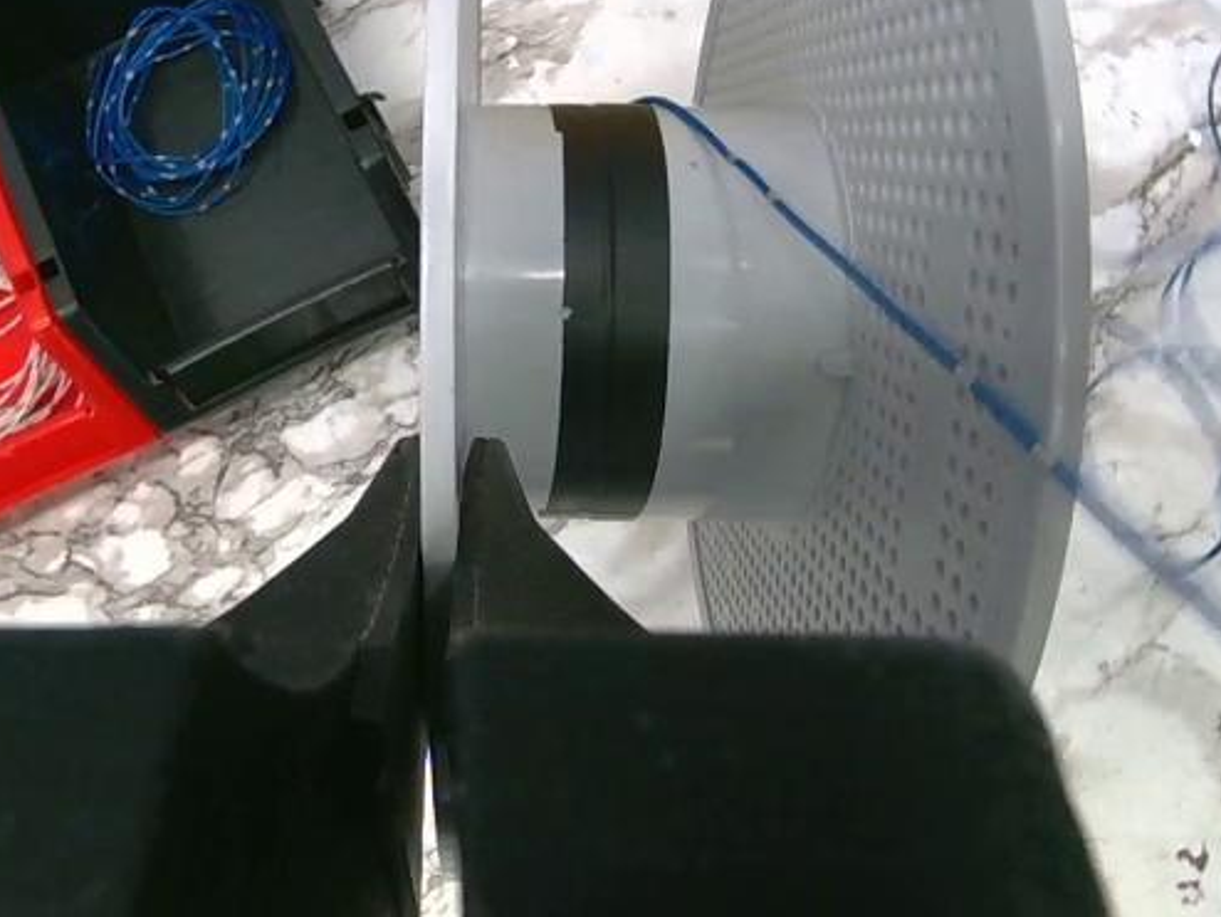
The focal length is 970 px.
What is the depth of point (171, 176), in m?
0.388
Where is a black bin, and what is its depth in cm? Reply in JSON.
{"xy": [196, 310], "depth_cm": 39.0}
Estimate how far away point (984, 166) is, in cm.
11.2
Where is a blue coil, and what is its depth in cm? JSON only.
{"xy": [233, 28], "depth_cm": 40.0}
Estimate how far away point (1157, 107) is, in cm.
36.7
